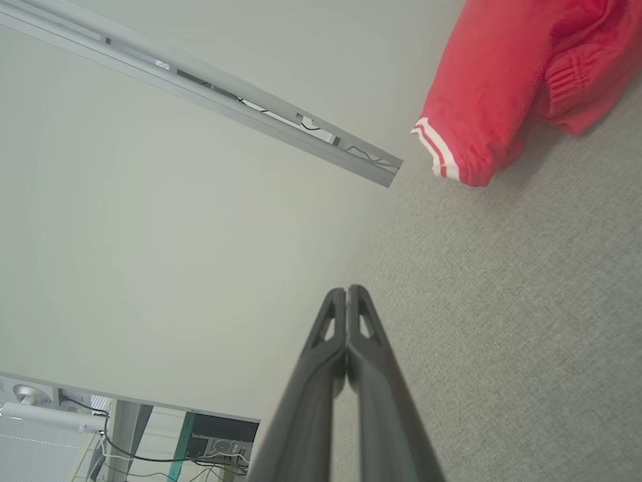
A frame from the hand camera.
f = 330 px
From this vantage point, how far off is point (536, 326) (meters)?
0.170m.
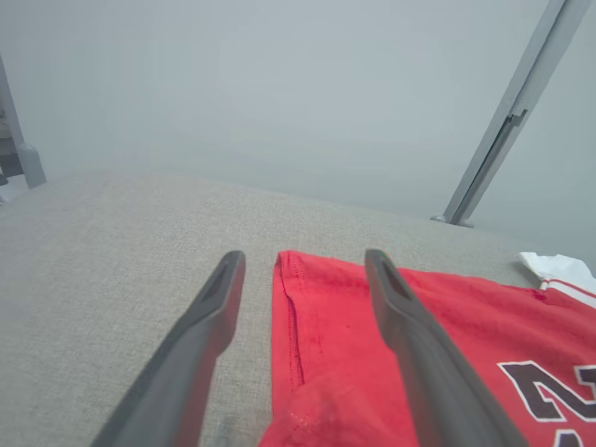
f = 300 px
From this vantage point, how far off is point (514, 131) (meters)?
0.617m.
